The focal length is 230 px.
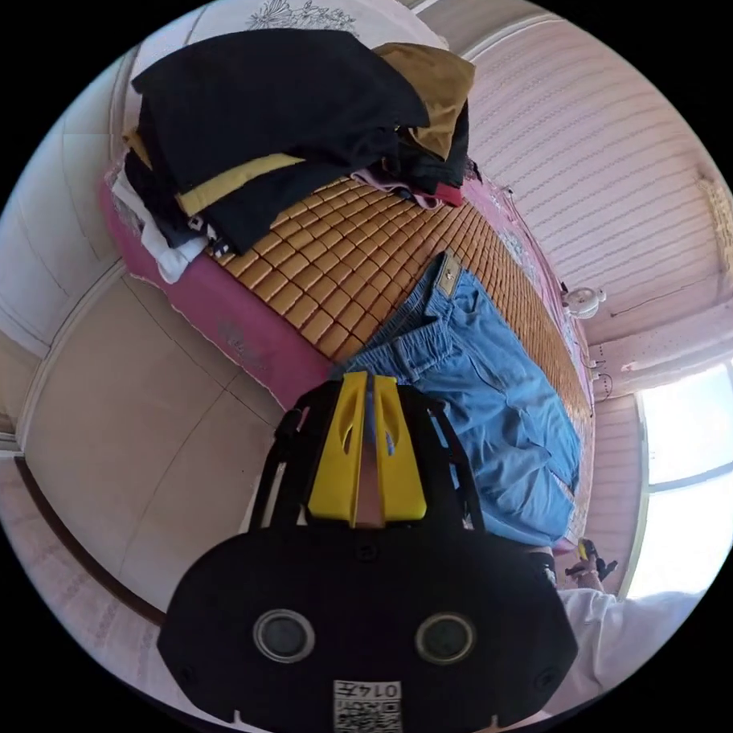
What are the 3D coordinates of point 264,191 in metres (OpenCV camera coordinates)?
(-0.131, -0.223, 0.222)

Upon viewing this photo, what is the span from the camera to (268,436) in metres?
0.764

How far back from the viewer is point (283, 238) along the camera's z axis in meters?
0.303

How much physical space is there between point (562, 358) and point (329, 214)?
124.3 cm

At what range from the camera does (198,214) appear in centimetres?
19.1

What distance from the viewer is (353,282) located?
344 millimetres

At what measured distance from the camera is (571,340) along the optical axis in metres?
1.195

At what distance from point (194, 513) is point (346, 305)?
2.837 feet

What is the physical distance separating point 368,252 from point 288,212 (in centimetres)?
15.8

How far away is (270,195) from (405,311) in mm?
266

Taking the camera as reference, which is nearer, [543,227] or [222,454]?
[222,454]

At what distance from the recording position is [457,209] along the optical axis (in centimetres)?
67.8

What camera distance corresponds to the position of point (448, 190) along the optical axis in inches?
17.61

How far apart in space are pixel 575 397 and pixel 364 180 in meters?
1.418

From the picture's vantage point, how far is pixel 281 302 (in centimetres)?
28.5

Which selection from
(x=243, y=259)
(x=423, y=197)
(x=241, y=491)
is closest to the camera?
(x=243, y=259)

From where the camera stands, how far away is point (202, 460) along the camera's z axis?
24.71 inches

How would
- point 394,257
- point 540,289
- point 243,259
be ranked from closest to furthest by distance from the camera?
point 243,259 → point 394,257 → point 540,289

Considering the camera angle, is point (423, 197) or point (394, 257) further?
point (423, 197)

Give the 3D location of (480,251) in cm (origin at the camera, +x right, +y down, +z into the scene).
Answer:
(37.8, -39.1, 64.7)

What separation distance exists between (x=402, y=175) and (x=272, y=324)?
0.411m

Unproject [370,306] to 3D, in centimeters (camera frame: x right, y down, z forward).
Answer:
(0.5, -9.4, 34.8)

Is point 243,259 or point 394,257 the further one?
point 394,257
